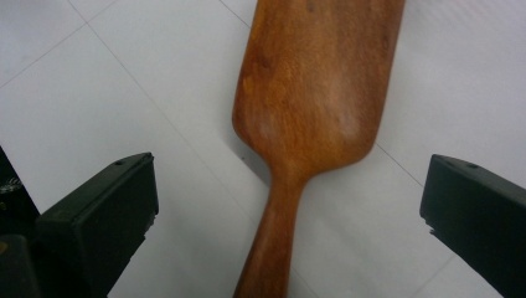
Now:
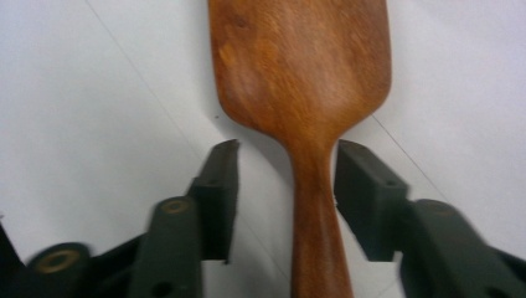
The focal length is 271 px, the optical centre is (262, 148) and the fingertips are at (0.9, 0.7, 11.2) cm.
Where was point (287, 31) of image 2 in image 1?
[296, 80]
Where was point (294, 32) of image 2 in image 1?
[302, 83]
